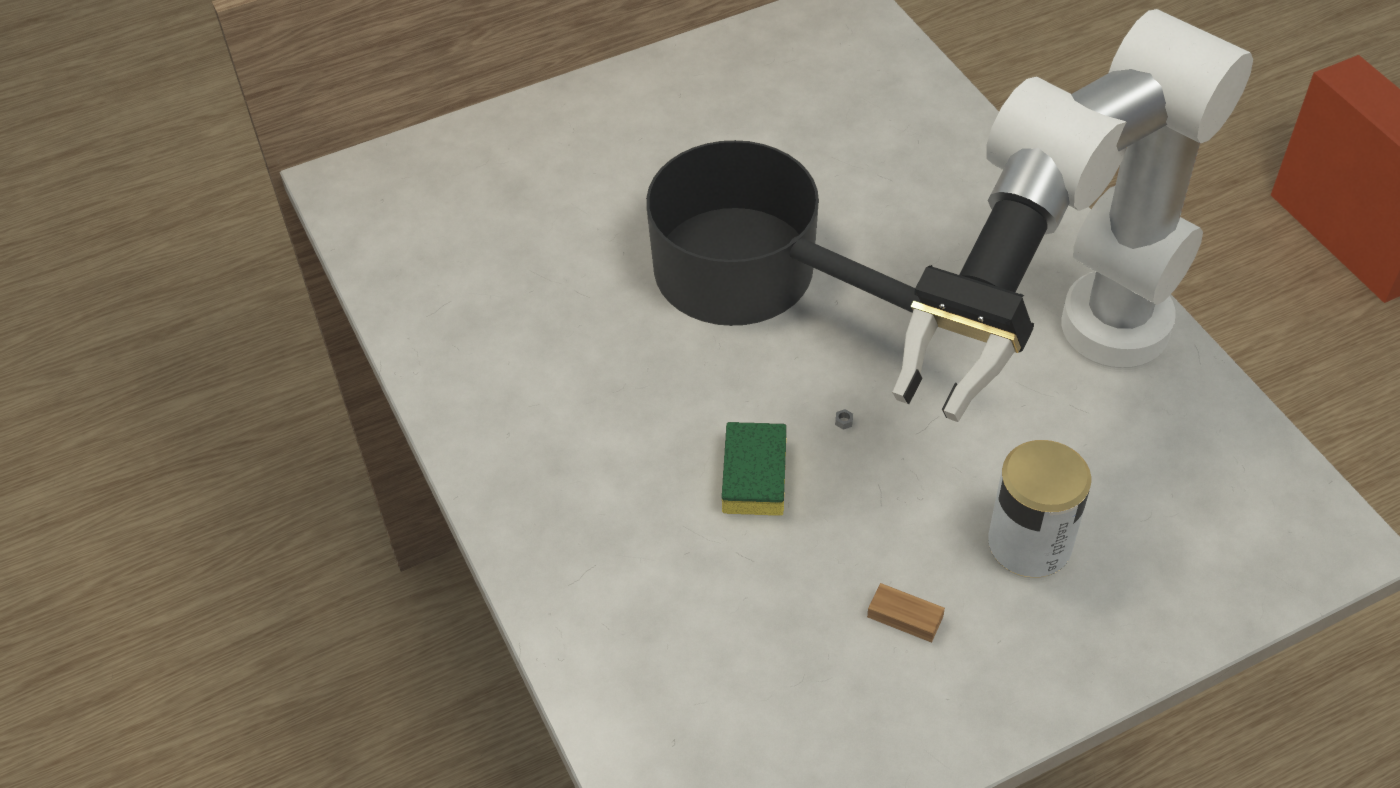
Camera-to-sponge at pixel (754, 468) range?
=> 4.7 feet
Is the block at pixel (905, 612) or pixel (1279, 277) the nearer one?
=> the block at pixel (905, 612)
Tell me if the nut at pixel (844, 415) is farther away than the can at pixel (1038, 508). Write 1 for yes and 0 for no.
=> 1
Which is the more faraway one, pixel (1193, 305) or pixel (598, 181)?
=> pixel (1193, 305)
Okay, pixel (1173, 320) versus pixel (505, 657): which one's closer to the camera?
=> pixel (1173, 320)
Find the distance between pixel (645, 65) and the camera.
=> 6.0 feet
